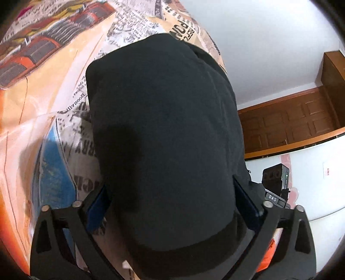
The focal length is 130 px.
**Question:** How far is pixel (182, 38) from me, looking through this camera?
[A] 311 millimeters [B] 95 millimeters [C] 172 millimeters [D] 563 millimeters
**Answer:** [A] 311 millimeters

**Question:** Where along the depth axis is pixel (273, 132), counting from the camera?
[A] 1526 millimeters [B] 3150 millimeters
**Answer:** [A] 1526 millimeters

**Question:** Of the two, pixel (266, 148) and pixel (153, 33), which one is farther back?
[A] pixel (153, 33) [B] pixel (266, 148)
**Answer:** [B] pixel (266, 148)

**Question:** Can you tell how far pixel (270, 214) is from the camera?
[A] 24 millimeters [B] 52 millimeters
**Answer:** [B] 52 millimeters

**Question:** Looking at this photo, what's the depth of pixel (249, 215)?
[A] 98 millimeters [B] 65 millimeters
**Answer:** [B] 65 millimeters

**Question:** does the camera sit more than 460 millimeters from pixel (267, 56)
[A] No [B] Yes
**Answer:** [B] Yes

